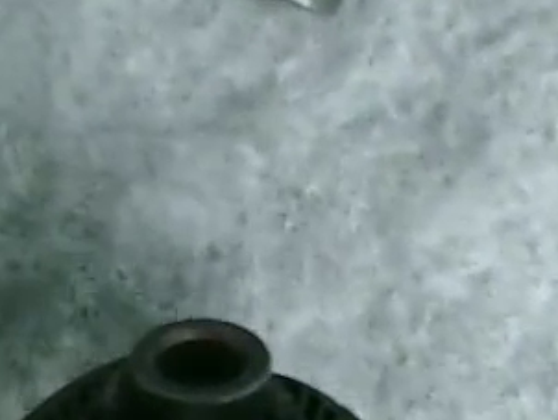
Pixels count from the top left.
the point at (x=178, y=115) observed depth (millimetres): 139
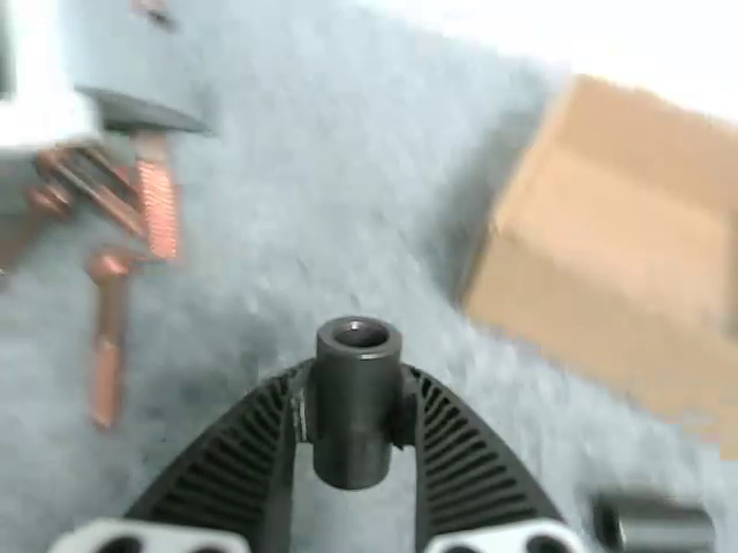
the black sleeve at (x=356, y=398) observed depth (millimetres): 109
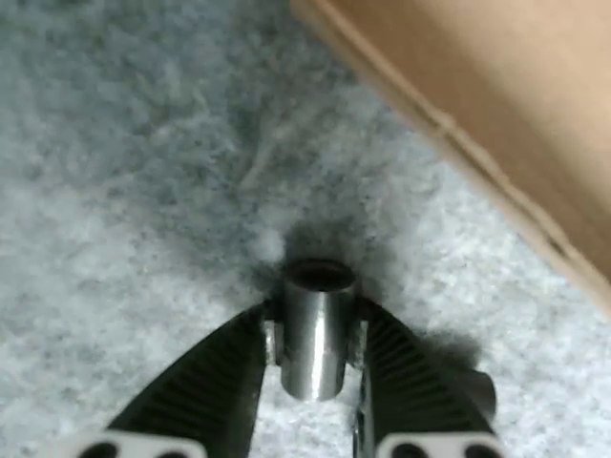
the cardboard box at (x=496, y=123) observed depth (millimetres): 99
